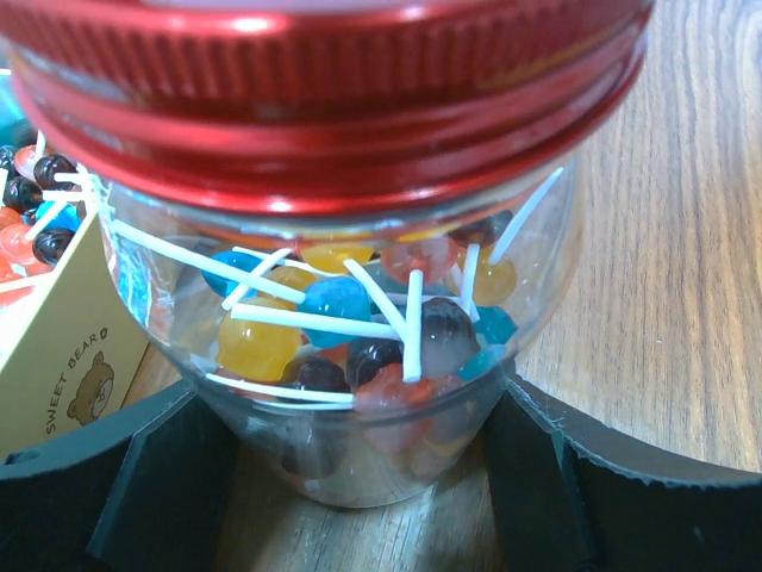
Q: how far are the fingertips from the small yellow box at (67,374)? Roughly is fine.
8 cm

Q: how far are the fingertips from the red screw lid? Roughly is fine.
11 cm

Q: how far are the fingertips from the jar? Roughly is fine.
10 cm

